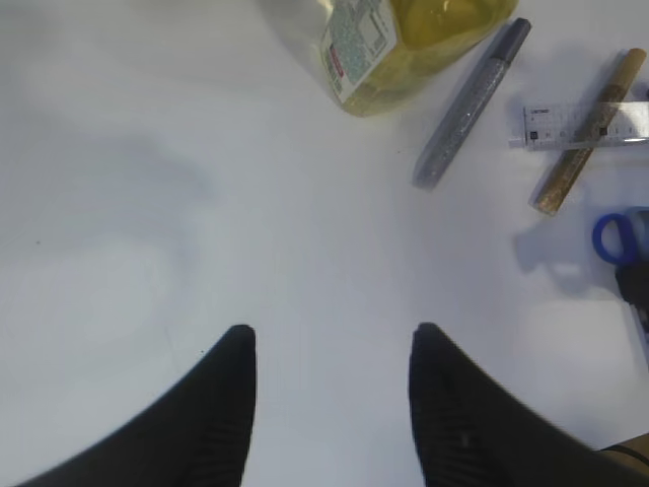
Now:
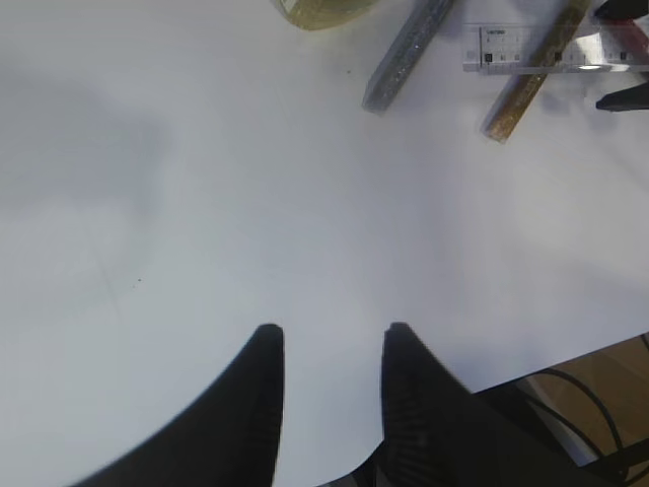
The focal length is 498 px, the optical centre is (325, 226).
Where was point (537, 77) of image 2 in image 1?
[584, 151]
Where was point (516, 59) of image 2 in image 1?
[561, 135]
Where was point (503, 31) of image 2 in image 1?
[547, 110]
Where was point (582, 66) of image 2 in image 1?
[628, 139]
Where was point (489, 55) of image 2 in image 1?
[534, 133]
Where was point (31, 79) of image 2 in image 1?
[117, 169]
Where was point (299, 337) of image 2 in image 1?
[354, 409]
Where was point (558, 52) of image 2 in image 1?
[603, 127]
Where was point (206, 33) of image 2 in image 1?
[269, 124]
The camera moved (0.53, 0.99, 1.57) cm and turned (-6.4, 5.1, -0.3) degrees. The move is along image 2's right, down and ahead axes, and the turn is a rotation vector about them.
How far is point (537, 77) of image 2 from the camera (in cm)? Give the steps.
In image 1: (584, 151)
Lens distortion: small
Corrected for the turn = (584, 151) rotated by (6.4, -5.1, 0.3) degrees = (536, 98)
Shift in y = 98 - 77 = 21 px
Pixels from centre = 98 - 226 = -128 px
Depth = (focal length · move down - pixels from centre · move ahead) / shift = (498 · 0.99 - (-128) · 1.57) / 21 = (493.02 - (-200.96)) / 21 = 693.98 / 21 = 33.0 cm
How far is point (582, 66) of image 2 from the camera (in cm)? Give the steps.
In image 1: (628, 139)
Lens distortion: small
Corrected for the turn = (628, 139) rotated by (6.4, -5.1, 0.3) degrees = (577, 87)
Shift in y = 87 - 66 = 21 px
Pixels from centre = 87 - 226 = -139 px
Depth = (focal length · move down - pixels from centre · move ahead) / shift = (498 · 0.99 - (-139) · 1.57) / 21 = (493.02 - (-218.23)) / 21 = 711.25 / 21 = 33.9 cm
